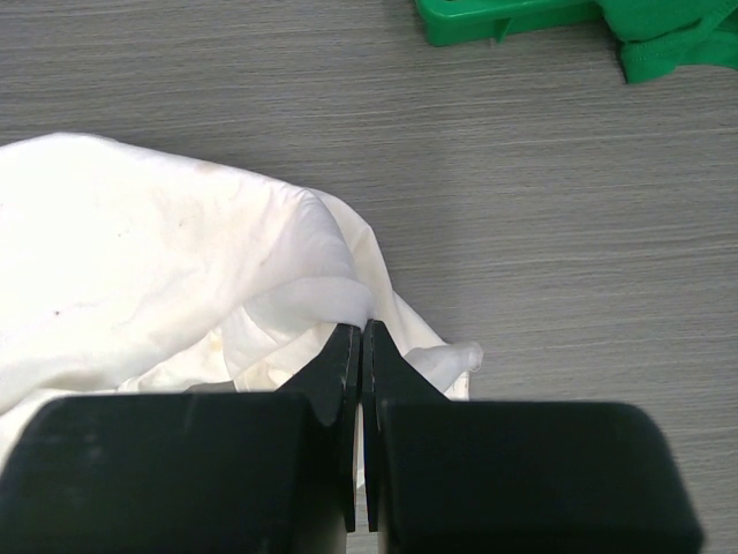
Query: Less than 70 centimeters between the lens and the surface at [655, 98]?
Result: yes
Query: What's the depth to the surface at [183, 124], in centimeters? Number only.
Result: 33.5
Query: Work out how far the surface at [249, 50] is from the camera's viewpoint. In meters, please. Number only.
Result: 0.337
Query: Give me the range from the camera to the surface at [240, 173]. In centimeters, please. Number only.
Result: 27.4
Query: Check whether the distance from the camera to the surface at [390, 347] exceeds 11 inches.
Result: no
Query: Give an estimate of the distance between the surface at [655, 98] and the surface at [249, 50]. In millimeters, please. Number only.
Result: 311
